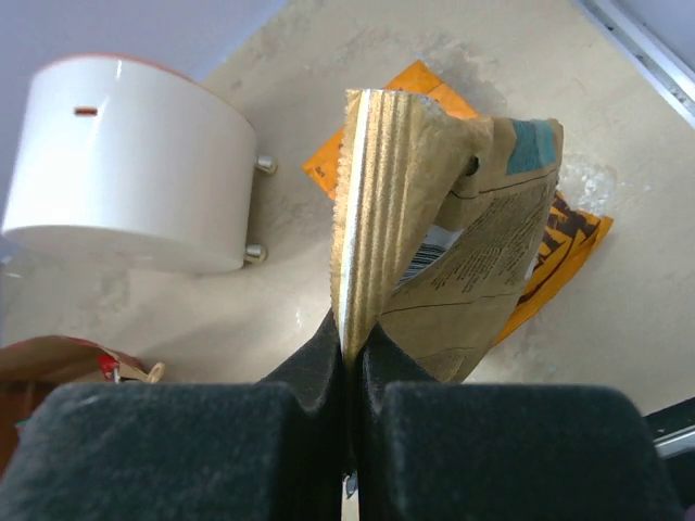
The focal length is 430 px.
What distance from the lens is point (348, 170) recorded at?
0.307 feet

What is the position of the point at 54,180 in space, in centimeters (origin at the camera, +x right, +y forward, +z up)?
(-26.8, 37.6, 7.6)

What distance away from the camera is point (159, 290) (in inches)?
25.50

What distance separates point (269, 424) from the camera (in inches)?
1.33

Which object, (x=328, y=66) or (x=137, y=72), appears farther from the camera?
(x=328, y=66)

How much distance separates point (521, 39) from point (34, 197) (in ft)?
1.685

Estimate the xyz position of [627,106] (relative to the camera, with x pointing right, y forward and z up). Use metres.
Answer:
(0.257, 0.397, 0.150)

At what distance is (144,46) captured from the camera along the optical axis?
654mm

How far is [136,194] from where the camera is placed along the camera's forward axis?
382 mm

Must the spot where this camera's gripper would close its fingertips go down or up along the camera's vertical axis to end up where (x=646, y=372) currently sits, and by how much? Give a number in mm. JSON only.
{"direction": "down", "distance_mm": 72}

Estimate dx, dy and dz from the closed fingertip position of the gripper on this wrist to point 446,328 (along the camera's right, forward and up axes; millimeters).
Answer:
(43, 43, -12)

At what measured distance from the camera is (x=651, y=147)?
381 millimetres

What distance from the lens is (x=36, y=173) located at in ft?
1.265

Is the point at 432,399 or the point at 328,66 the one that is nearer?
the point at 432,399

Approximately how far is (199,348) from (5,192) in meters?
0.540

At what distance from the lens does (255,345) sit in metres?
0.539

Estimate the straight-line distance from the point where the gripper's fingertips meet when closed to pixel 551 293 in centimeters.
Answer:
28.0

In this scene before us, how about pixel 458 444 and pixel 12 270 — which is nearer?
pixel 458 444

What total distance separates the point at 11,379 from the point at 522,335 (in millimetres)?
584

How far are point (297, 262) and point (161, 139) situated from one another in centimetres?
21.0

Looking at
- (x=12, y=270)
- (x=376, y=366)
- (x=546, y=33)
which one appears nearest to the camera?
(x=376, y=366)

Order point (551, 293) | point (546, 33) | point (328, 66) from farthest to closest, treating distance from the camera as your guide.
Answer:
point (328, 66), point (546, 33), point (551, 293)

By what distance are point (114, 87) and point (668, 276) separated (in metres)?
0.518

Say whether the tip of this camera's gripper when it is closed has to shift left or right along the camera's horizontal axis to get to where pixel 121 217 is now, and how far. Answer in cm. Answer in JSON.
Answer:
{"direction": "left", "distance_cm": 20.5}

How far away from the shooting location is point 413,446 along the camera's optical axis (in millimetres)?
32

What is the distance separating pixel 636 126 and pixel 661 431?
26.7 centimetres

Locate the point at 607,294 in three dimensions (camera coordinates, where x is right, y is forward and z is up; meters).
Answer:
(0.222, 0.372, -0.025)
